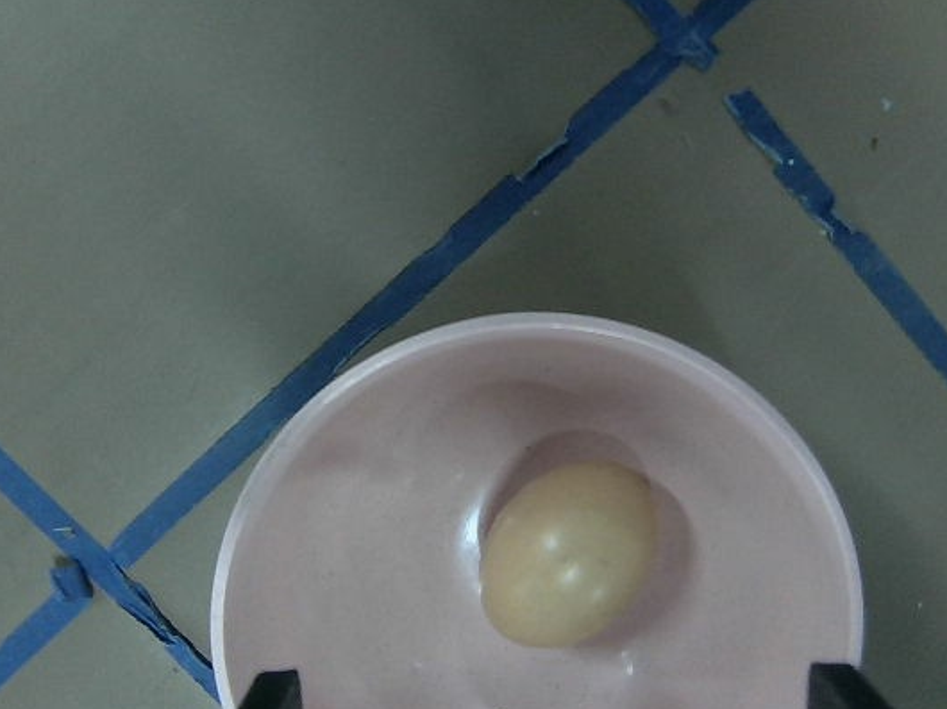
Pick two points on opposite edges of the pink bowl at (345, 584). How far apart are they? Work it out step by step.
Physical size ~ 14.5 cm
Edge pixels: (218, 566), (856, 566)
Apparent size = 856 - 218 = 638 px
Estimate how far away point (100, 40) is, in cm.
23.8
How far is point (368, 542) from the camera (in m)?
0.24
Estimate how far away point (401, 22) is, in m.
0.24
